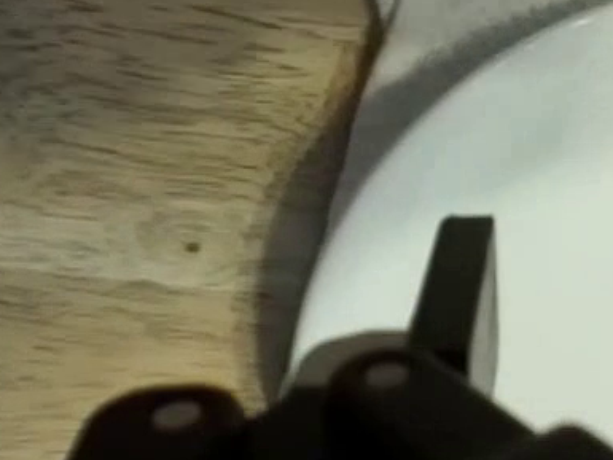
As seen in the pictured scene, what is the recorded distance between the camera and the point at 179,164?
25.4 cm

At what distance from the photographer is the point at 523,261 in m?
0.280

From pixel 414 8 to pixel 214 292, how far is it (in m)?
0.079

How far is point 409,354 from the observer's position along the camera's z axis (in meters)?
0.121

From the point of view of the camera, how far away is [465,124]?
0.239 metres

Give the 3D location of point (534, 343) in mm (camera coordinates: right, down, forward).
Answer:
(57, 29, 296)

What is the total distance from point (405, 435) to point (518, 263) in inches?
6.93

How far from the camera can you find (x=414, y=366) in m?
0.120

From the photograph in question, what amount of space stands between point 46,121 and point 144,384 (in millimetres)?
69

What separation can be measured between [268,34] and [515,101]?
52 mm

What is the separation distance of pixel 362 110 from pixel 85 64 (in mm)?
54

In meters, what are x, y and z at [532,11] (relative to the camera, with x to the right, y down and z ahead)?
(0.047, -0.046, 0.243)

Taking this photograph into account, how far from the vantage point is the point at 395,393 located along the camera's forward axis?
0.379ft

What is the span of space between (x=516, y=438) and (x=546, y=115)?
15.9cm

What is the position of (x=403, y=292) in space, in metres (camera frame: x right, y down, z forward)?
(0.021, 0.014, 0.259)

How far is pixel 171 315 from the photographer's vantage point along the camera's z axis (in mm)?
274

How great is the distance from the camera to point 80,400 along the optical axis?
281mm

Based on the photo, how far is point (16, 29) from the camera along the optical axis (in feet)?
0.763
